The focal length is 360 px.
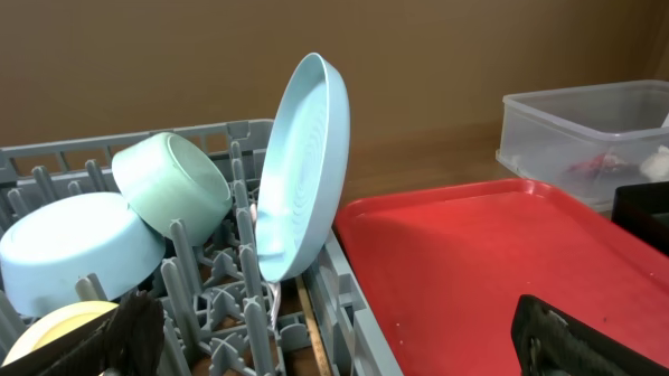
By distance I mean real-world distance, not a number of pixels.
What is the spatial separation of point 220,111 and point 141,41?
0.458ft

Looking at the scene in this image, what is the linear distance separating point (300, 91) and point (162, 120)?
12.30 inches

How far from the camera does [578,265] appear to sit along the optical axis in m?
0.359

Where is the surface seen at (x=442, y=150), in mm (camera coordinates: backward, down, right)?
(-624, -65, 186)

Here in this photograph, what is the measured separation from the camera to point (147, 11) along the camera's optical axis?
1.577 ft

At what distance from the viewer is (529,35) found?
2.235 ft

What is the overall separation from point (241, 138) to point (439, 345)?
344 mm

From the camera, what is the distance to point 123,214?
0.971 ft

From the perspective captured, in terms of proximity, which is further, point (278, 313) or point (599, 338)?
point (278, 313)

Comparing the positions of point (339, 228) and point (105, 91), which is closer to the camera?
point (339, 228)

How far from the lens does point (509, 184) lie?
1.601 feet

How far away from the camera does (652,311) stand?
12.07 inches

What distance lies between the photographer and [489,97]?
0.718 meters

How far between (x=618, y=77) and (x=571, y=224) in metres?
0.601

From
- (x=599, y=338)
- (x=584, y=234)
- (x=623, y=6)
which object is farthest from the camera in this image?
(x=623, y=6)

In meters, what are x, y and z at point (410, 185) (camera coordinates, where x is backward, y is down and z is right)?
(-0.520, -0.004, 0.108)

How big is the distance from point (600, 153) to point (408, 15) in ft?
1.176

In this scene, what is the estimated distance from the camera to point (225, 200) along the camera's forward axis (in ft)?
1.157

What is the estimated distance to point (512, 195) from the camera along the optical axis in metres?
0.480

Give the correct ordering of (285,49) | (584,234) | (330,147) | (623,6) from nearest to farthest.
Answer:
(330,147), (584,234), (285,49), (623,6)

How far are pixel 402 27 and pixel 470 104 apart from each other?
218 mm

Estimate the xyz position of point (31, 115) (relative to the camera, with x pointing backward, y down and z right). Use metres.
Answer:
(-0.496, -0.099, -0.414)
